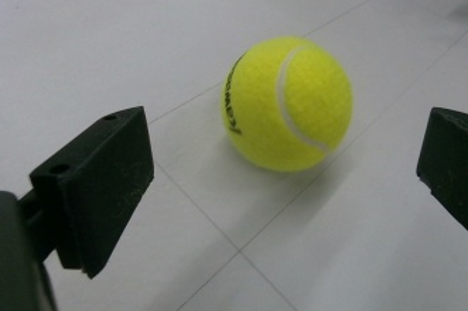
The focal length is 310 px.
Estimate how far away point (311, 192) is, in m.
0.166
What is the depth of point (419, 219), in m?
0.165
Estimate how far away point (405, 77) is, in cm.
24.0
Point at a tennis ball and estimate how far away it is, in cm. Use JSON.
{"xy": [284, 99], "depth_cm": 12.7}
